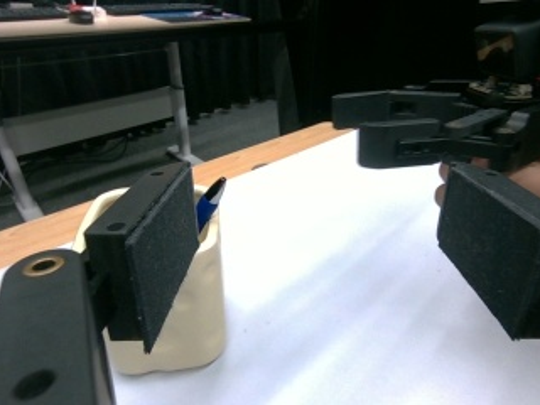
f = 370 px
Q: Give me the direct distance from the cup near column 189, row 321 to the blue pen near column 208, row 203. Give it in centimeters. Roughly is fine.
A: about 8 cm
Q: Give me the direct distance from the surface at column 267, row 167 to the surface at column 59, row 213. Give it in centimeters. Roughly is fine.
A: about 27 cm
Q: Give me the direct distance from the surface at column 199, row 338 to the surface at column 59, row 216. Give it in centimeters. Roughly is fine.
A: about 31 cm
